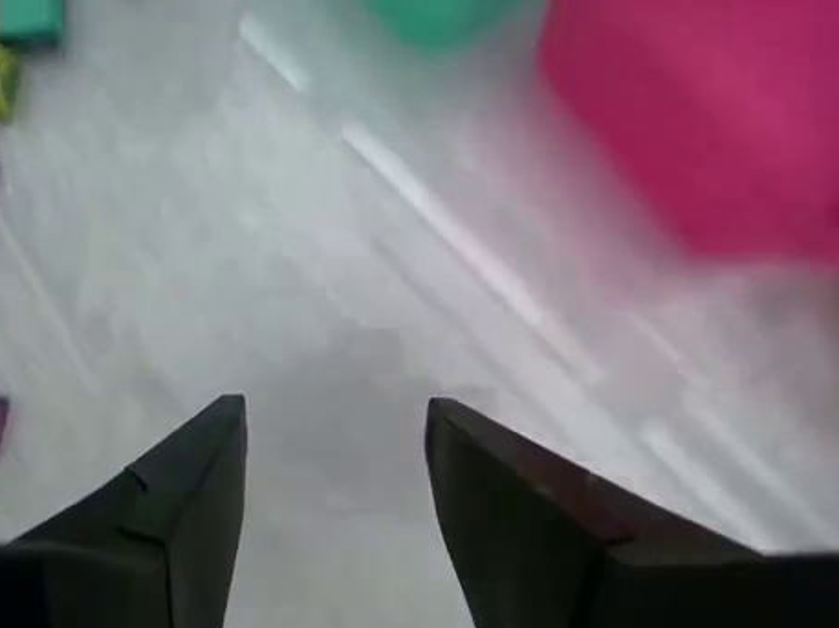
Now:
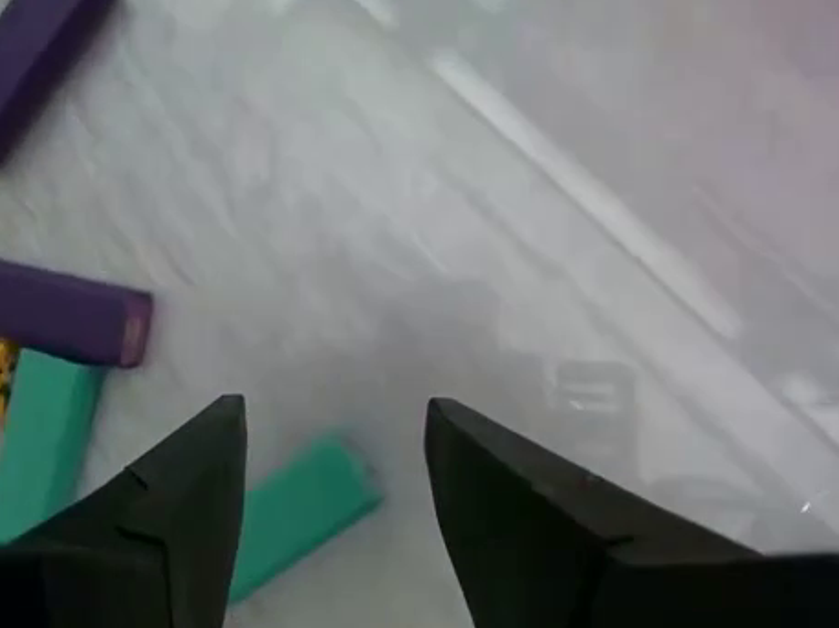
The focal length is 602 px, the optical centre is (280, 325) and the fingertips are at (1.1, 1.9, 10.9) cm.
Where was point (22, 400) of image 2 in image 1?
out of view
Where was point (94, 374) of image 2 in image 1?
out of view
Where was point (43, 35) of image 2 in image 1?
out of view
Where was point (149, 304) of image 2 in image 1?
[5, 407]
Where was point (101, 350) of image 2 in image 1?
out of view
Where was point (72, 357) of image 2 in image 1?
out of view
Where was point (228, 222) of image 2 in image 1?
[71, 343]
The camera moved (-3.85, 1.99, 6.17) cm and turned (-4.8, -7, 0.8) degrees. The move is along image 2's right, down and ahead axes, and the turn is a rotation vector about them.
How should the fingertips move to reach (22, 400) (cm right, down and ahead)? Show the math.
Match in image 1: out of view, so can't triangulate
Depth by eye ≈ 19.1 cm
Right of the camera = (x - centre x) × depth / focal length = (22 - 280) × 19.1 / 602 = -8.2 cm
Down from the camera = (y - centre y) × depth / focal length = (400 - 325) × 19.1 / 602 = 2.4 cm
Offset = (right, down, depth) - fingertips = (-8.2, 2.4, 19.1) - (1.1, 1.9, 10.9) = (-9.3, 0.5, 8.2) cm
Would the fingertips close on that exact spot? no
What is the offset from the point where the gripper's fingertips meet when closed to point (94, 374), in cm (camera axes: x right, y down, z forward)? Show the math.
Match in image 1: out of view, so can't triangulate
Depth by eye ≈ 18.9 cm
Right of the camera = (x - centre x) × depth / focal length = (94 - 280) × 18.9 / 602 = -5.8 cm
Down from the camera = (y - centre y) × depth / focal length = (374 - 325) × 18.9 / 602 = 1.5 cm
Offset = (right, down, depth) - fingertips = (-5.8, 1.5, 18.9) - (1.1, 1.9, 10.9) = (-6.9, -0.4, 8.0) cm
Would the fingertips close on that exact spot? no
